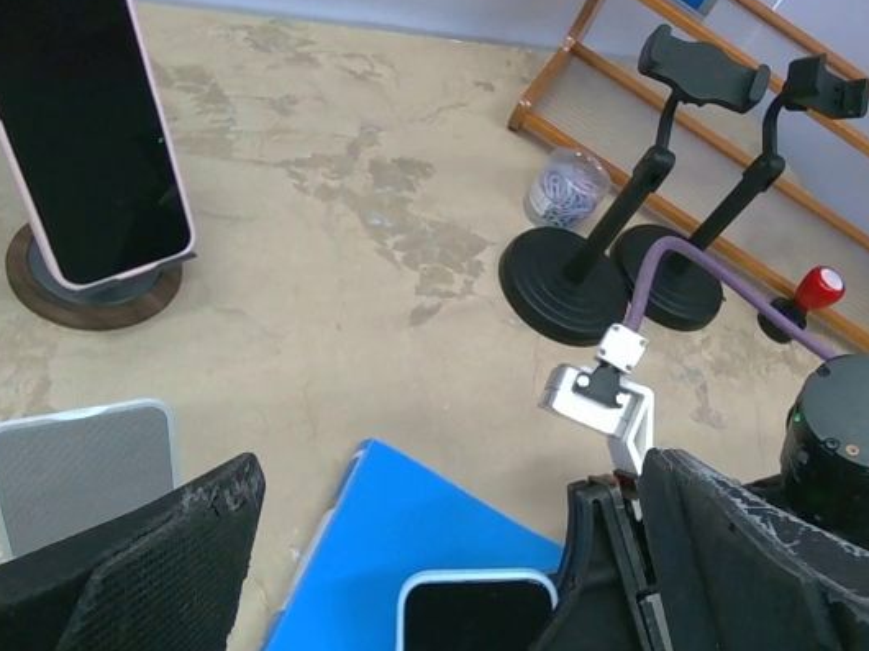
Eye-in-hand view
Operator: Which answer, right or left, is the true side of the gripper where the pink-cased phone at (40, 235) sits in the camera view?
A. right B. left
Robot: B.
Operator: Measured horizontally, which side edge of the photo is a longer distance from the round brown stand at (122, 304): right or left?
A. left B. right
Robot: B.
